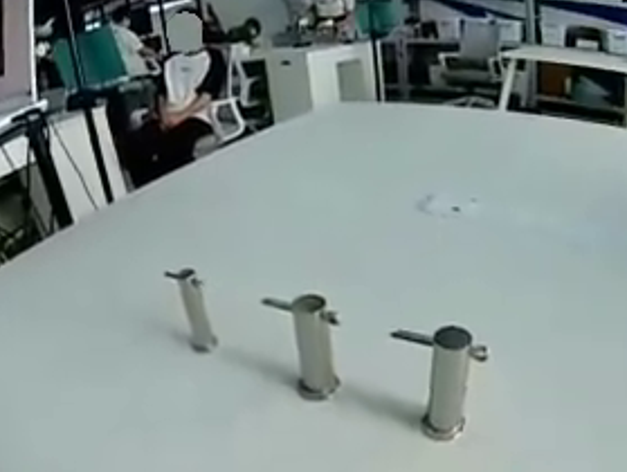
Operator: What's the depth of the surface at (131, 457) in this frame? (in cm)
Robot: About 24.5 cm.
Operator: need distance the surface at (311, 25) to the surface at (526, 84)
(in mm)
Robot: ~2237 mm
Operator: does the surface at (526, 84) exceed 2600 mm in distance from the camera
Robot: Yep
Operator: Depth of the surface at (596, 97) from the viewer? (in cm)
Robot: Somewhere near 411.0 cm.
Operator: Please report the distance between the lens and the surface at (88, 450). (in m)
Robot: 0.250 m, roughly.
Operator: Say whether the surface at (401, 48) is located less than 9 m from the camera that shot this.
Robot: Yep
